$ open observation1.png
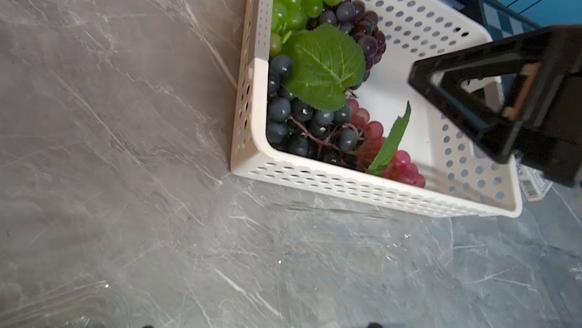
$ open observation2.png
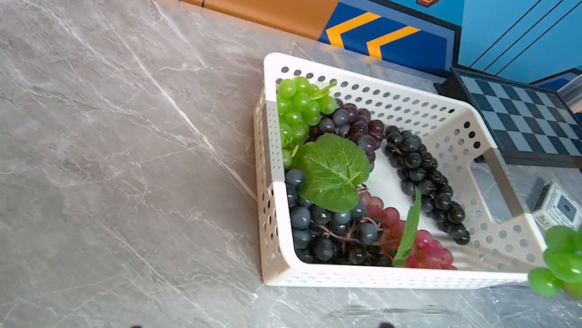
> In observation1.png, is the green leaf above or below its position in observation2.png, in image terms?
above
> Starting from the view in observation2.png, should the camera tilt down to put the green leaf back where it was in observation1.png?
yes
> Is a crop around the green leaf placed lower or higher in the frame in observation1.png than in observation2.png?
higher
